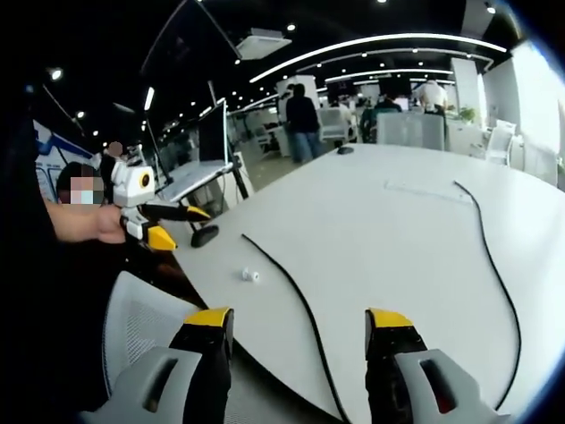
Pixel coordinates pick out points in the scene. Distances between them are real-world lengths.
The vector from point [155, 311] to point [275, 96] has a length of 612.5 cm.
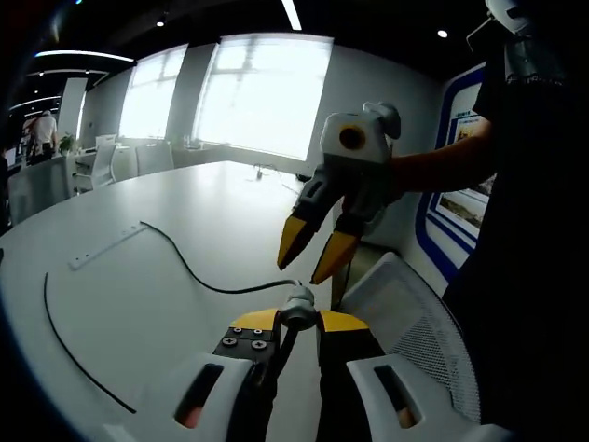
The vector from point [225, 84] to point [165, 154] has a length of 146.9 cm.
